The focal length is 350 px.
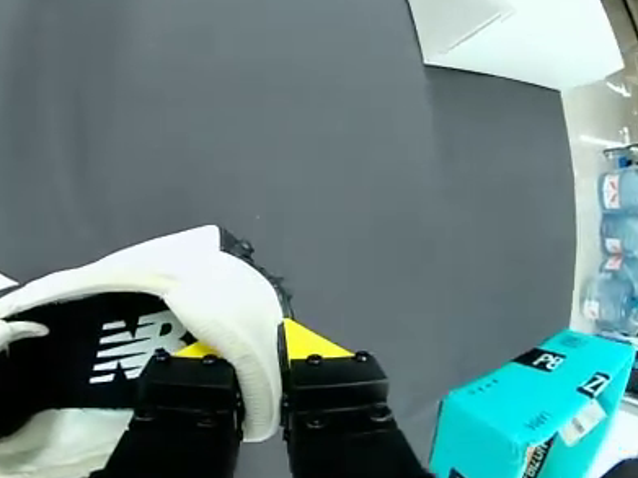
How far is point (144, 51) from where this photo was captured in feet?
0.805

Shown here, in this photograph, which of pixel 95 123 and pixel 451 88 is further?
pixel 451 88

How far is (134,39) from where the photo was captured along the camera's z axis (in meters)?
0.241

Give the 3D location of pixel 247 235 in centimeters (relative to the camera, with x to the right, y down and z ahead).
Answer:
(-6.1, -0.2, 29.0)

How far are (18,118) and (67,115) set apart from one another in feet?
0.186

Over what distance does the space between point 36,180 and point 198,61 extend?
0.610 feet

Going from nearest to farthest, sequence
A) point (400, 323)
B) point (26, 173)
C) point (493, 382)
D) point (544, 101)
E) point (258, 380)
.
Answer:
point (258, 380)
point (26, 173)
point (400, 323)
point (493, 382)
point (544, 101)

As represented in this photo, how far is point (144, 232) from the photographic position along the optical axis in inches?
10.28

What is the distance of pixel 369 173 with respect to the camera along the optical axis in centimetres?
32.2

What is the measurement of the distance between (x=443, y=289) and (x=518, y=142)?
0.221 meters

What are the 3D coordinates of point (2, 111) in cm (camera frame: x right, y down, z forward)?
(-29.5, -11.2, 20.2)

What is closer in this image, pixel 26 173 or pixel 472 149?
pixel 26 173

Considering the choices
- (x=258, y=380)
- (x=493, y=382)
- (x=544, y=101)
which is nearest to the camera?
(x=258, y=380)

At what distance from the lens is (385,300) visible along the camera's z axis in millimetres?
338

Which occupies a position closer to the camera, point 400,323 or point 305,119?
point 305,119

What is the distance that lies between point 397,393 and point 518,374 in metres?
0.180

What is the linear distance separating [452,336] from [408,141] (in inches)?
8.96

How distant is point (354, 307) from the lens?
1.076 feet

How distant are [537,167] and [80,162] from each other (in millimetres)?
545

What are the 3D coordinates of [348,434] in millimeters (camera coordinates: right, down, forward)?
(8, 46, 71)

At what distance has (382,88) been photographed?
0.321 meters

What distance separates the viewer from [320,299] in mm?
316

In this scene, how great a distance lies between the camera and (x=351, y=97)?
0.311 metres
